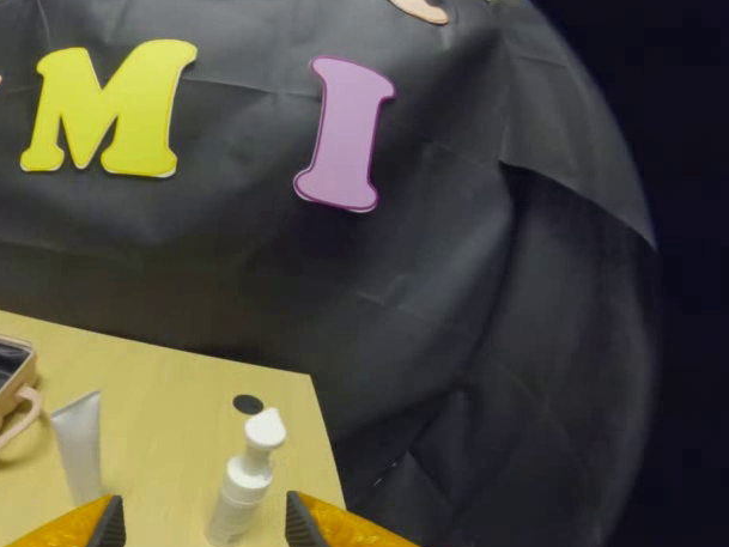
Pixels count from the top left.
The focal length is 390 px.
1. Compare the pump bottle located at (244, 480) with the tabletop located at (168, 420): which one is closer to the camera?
pump bottle
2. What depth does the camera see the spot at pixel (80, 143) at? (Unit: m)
0.52
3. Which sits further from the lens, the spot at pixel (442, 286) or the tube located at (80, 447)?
spot at pixel (442, 286)
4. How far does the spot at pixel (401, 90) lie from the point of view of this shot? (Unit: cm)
65
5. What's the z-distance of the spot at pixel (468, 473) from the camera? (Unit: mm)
752
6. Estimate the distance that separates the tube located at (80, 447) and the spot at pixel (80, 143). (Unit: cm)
62
